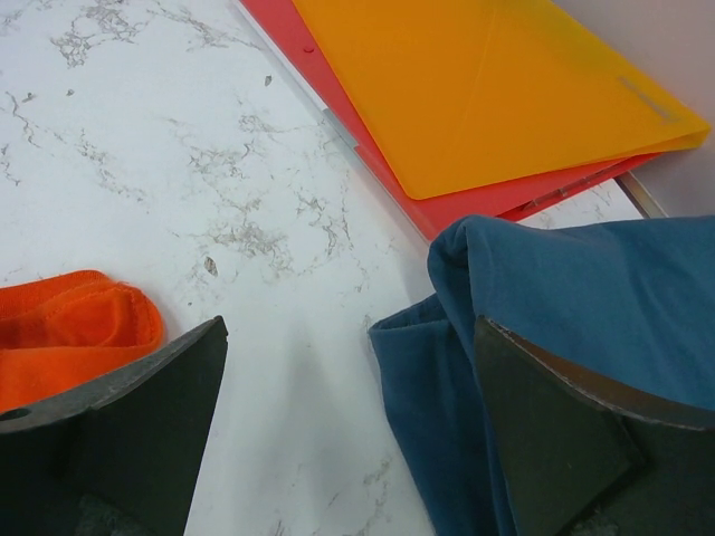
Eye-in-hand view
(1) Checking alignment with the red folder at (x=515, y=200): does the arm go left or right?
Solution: right
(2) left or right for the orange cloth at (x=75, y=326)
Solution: left
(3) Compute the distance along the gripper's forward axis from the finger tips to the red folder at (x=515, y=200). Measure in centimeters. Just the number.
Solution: 11.9
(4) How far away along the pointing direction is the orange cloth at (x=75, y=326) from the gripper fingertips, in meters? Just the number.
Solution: 0.030
